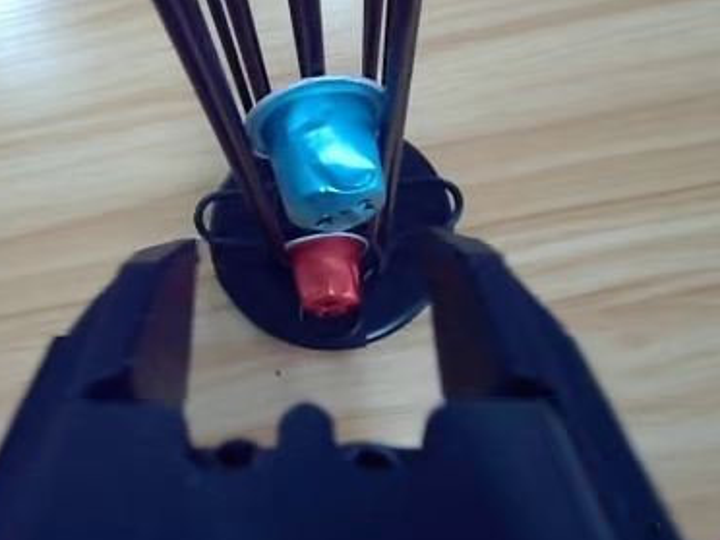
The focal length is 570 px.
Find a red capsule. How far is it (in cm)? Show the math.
Pixel: (324, 262)
Endpoints: (295, 274), (360, 274)
Size in pixels = 360 − 295 = 65 px
Real size ≈ 2.6 cm
Distance from the camera = focal length × real size / size in pixels = 570 × 2.6 / 65 = 22.8 cm
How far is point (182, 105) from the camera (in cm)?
29.2
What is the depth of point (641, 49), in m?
0.281
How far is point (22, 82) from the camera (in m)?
0.303
